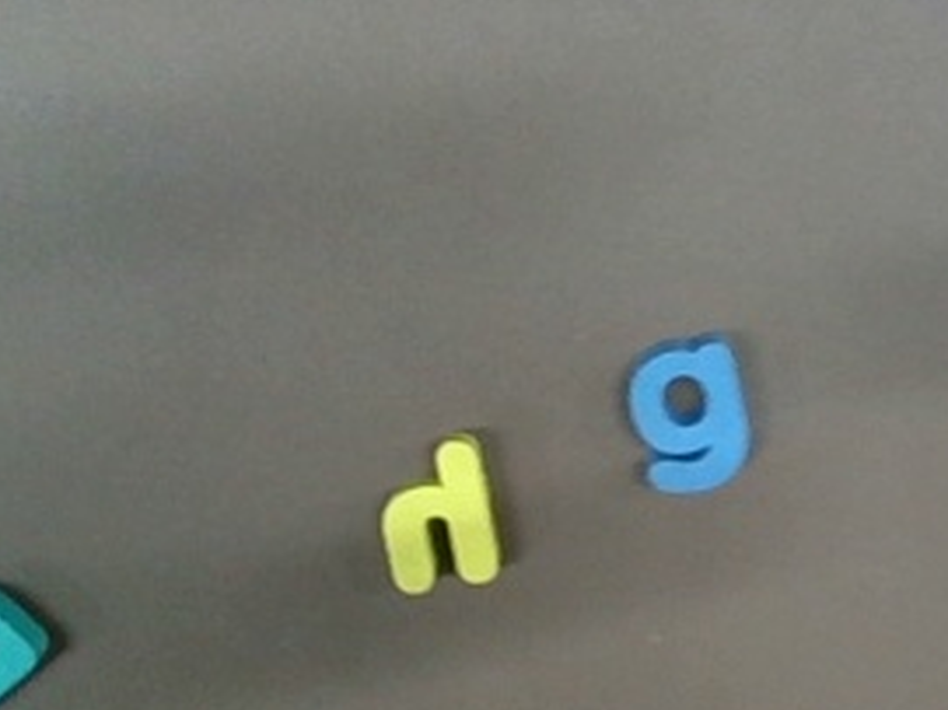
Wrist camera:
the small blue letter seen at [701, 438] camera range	30 cm
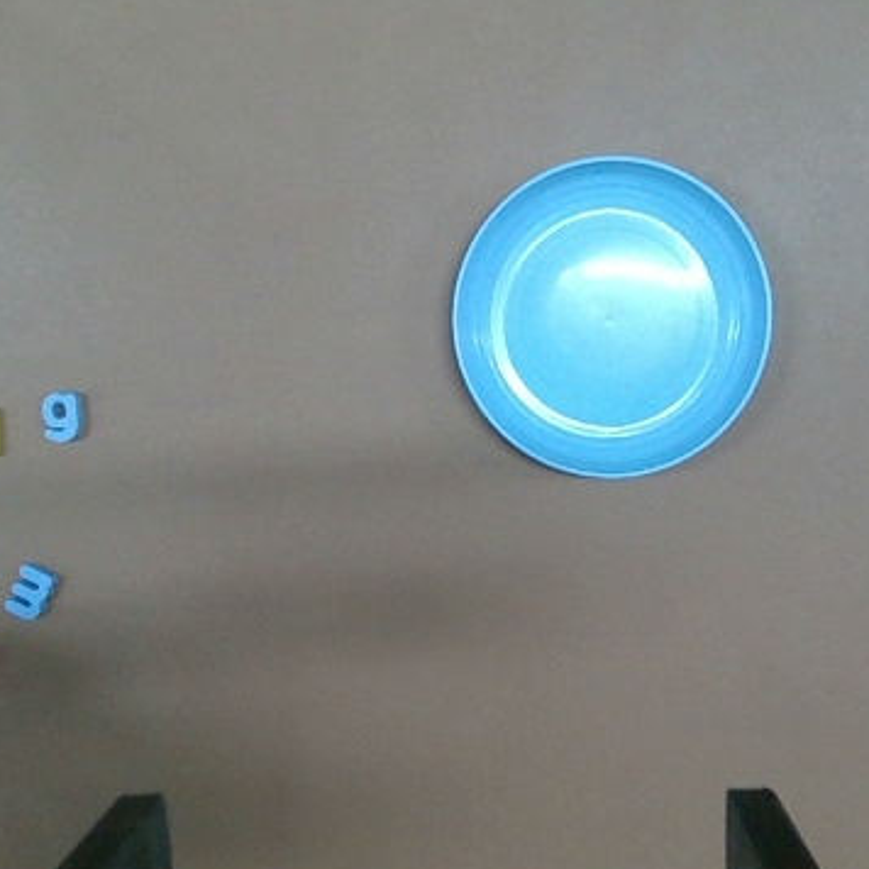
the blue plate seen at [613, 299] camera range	60 cm
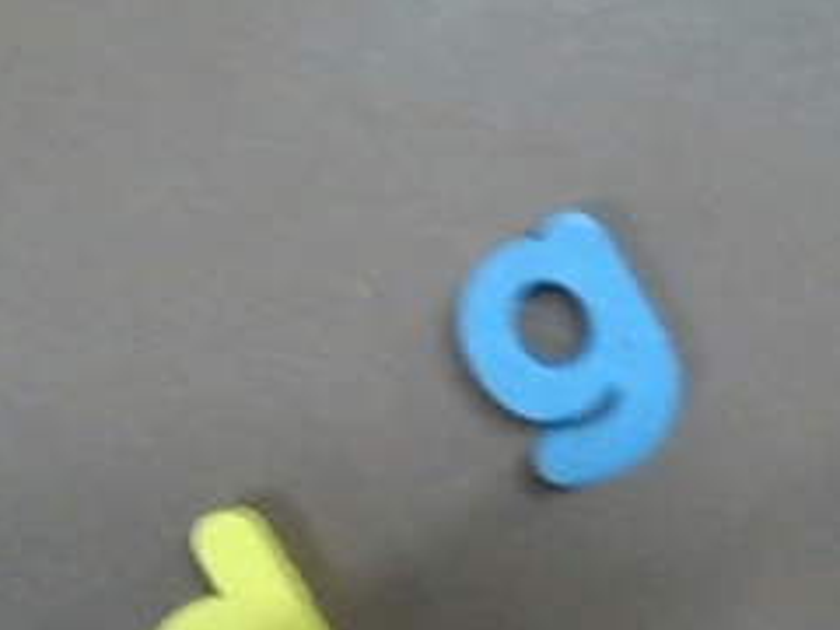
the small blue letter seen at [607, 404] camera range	18 cm
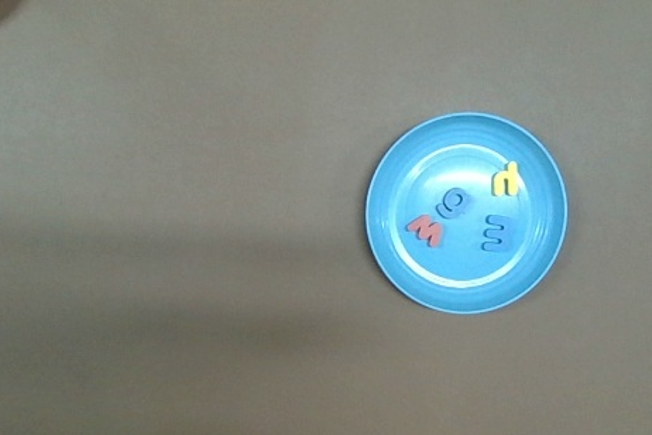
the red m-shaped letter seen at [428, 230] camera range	56 cm
